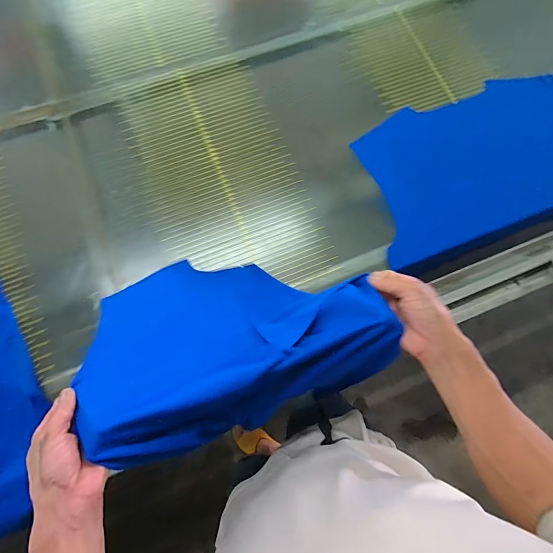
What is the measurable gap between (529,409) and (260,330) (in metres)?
1.43

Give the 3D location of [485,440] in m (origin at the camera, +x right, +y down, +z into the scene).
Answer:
(0.222, 0.174, 0.339)

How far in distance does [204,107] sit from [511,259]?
2.105ft

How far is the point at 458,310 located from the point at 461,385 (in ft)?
0.72

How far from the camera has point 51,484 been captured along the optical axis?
0.29 metres

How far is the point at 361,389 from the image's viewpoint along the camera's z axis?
49.02 inches

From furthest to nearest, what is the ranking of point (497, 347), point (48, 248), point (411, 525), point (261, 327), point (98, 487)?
point (497, 347), point (48, 248), point (261, 327), point (98, 487), point (411, 525)

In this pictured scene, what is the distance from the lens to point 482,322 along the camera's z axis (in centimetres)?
133.6

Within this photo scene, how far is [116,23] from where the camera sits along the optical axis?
0.67 metres

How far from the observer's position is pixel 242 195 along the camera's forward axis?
58.3 cm

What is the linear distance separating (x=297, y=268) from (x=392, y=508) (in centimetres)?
38.4

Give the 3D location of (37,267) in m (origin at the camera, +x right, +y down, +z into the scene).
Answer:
(-0.392, -0.014, 0.522)

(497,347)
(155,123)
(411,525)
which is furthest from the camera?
(497,347)

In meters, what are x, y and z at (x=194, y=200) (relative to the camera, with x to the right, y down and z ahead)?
(-0.152, -0.139, 0.586)

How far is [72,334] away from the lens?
51.3cm

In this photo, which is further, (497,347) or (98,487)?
(497,347)

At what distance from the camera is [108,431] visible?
0.34 m

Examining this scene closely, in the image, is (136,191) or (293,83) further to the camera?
(293,83)

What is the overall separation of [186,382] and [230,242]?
24.8 centimetres

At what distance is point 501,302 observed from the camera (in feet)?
1.74

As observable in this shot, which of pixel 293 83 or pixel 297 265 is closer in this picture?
pixel 297 265

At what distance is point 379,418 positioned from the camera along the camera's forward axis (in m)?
1.22

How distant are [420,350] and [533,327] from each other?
1.32 meters
